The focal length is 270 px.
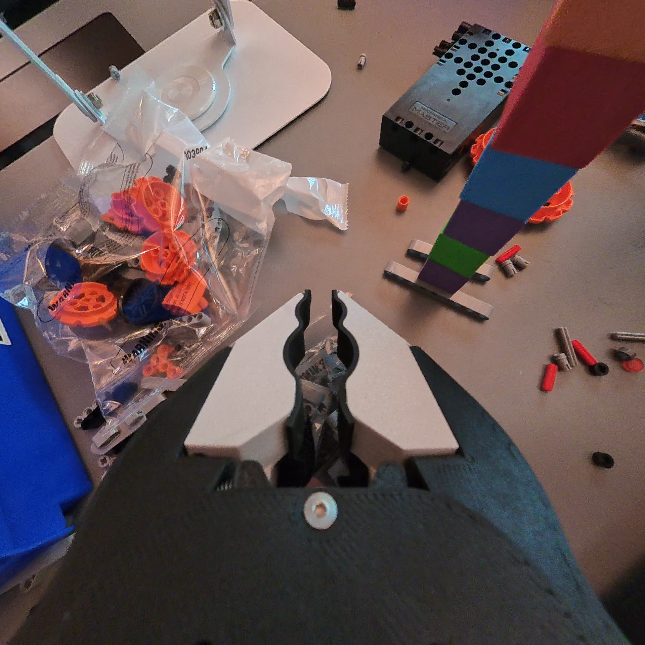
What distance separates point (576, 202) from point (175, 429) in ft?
0.86

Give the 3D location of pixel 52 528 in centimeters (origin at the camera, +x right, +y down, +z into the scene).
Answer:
(-13.8, 10.5, 13.8)

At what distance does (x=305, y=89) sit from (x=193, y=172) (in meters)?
0.13

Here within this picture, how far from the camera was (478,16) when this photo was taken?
0.23 m

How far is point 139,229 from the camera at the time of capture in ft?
0.63

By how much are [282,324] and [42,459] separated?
0.17 meters

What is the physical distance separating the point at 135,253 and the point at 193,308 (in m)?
0.06

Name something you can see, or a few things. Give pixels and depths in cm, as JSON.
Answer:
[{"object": "blue box", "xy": [31, 436], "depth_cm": 15.9}, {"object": "black perforated box", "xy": [450, 108], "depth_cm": 18.3}, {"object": "banded coloured bar", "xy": [516, 181], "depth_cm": 8.6}]

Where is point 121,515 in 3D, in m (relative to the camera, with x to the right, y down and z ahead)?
(-0.039, 0.037, 0.052)

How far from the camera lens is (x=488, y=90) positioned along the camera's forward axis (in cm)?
18.3

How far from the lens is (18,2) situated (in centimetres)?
76.5

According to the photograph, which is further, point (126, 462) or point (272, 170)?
point (272, 170)

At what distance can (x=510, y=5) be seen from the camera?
9.00 inches

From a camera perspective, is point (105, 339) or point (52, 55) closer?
point (105, 339)

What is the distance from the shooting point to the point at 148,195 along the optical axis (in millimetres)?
185

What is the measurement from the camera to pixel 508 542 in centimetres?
4.5

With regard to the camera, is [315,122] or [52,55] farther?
[52,55]

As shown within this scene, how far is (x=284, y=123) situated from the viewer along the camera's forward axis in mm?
223
